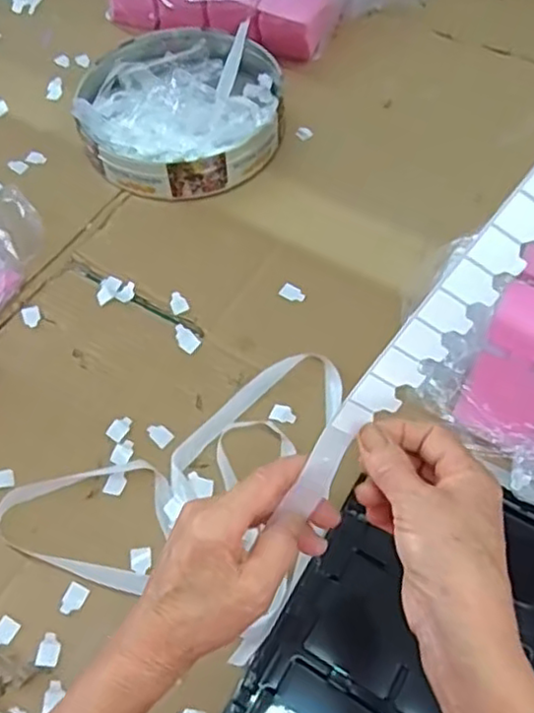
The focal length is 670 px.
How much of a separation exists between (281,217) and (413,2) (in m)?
0.472

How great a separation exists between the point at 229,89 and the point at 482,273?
654mm

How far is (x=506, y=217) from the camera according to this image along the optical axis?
341mm

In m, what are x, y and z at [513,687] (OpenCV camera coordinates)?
(0.111, 0.150, 0.305)

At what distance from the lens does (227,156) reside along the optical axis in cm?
81.2

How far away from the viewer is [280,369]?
27.33 inches

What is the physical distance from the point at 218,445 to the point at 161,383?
0.097 metres

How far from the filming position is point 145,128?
876 millimetres

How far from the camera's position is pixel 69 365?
2.326 ft

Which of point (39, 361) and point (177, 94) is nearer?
point (39, 361)

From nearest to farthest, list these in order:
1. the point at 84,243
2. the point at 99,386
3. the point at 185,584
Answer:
the point at 185,584 < the point at 99,386 < the point at 84,243

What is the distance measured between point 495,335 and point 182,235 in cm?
37.4

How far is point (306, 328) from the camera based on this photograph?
74.1 centimetres

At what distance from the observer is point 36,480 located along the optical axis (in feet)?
2.092

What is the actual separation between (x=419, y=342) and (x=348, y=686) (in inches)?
12.58

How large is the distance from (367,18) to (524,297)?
548mm

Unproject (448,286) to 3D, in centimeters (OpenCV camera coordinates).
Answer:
(9.5, -3.7, 35.7)

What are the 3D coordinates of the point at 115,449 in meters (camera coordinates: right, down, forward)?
(-0.150, 0.092, 0.656)

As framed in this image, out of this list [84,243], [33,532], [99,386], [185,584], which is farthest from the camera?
[84,243]

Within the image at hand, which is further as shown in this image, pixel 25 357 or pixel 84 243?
pixel 84 243

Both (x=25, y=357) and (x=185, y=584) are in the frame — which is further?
(x=25, y=357)

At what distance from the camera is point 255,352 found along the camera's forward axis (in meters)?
0.725

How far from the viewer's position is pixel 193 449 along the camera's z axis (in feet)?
2.137
